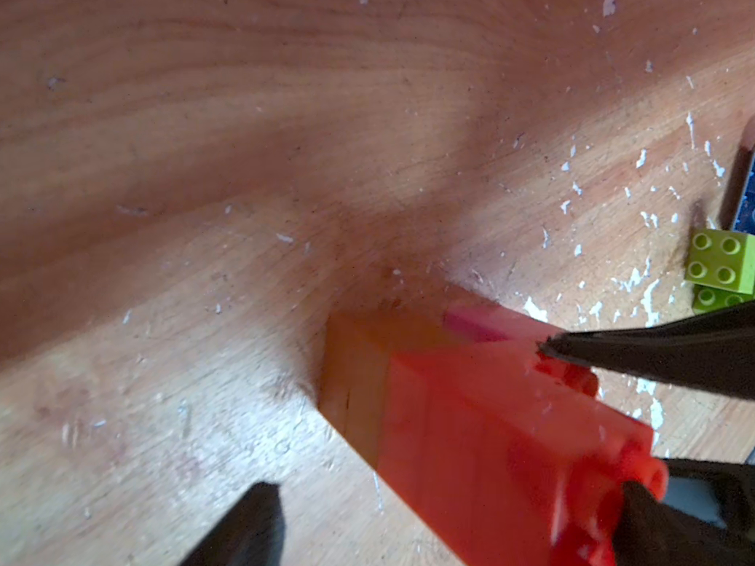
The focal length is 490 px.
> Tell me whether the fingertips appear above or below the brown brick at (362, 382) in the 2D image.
In the 2D image, the fingertips are below the brown brick at (362, 382).
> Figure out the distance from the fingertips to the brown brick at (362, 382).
The gap is 5.3 cm.
